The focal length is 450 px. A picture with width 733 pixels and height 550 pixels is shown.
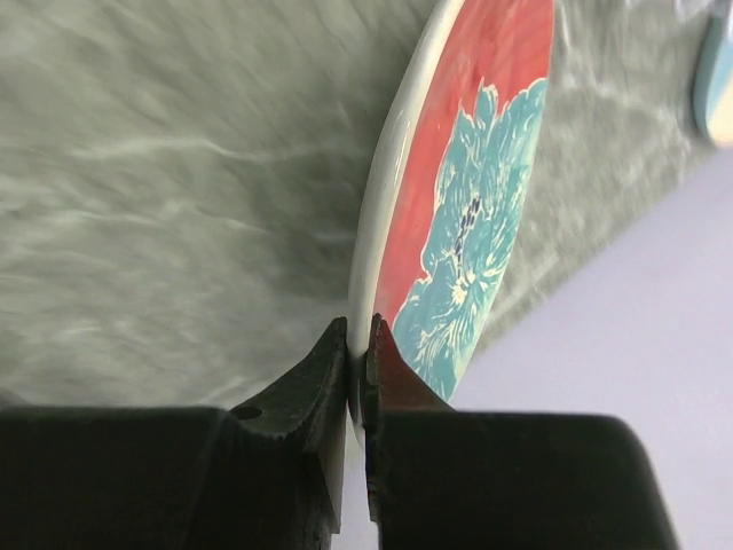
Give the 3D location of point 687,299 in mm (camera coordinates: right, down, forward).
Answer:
(267, 23, 380)

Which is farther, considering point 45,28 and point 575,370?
point 575,370

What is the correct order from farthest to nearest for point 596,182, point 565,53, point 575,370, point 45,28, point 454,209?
point 575,370, point 596,182, point 565,53, point 454,209, point 45,28

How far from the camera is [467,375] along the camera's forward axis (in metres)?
0.38

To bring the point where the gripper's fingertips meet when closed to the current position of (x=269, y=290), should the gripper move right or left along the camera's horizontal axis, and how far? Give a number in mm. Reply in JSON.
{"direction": "left", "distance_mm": 46}

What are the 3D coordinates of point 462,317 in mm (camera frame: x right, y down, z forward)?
(50, 26, 261)

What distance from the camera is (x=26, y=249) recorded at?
155 mm

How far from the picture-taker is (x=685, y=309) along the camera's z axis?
37.5cm

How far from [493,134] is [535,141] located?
54mm

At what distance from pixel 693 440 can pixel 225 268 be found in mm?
327

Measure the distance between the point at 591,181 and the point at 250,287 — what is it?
26.5 centimetres

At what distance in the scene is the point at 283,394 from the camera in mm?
83

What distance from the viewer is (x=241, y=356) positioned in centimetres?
23.0

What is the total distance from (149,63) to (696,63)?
38.2 cm

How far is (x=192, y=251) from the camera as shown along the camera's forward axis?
18.9 cm

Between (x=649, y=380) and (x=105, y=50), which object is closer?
(x=105, y=50)

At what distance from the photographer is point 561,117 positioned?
0.922 feet

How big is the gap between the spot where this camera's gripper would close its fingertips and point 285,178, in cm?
8.3

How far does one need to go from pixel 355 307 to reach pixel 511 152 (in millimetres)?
164

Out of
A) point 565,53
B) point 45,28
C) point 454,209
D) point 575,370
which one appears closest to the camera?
point 45,28

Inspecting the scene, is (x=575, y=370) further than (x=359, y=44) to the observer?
Yes

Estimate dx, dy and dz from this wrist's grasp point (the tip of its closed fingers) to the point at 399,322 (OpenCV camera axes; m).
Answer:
(0.016, 0.003, 0.043)

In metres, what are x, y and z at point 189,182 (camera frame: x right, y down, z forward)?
(-0.072, -0.035, 0.174)

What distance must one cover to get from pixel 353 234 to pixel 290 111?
7.1 centimetres

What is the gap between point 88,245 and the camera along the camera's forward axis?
0.17 m

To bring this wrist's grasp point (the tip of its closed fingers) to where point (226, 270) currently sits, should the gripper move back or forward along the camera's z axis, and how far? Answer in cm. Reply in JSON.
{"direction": "forward", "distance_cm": 5.3}

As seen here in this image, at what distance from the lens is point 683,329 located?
0.36 meters
